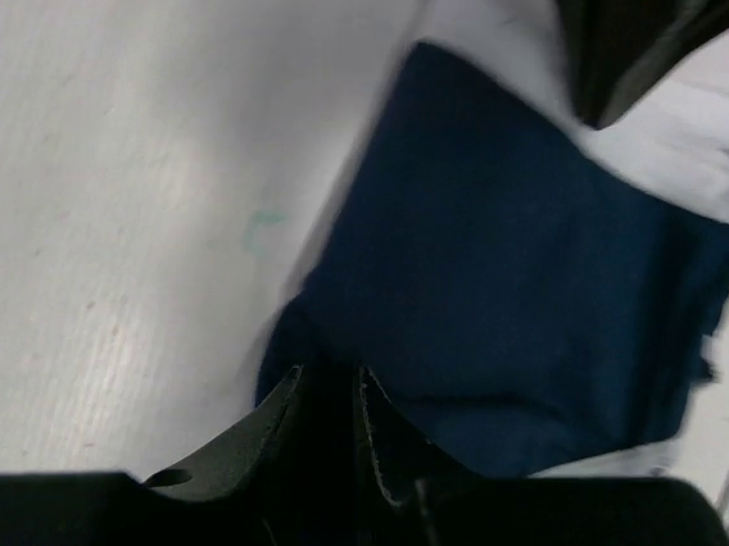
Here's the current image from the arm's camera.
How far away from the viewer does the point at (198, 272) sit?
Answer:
I'd estimate 15.6 centimeters.
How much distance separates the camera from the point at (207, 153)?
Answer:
The camera is 15.2 centimeters from the point at (207, 153).
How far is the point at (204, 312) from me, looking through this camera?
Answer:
The camera is 15.8 centimeters from the point at (204, 312).
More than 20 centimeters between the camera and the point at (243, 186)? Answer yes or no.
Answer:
no
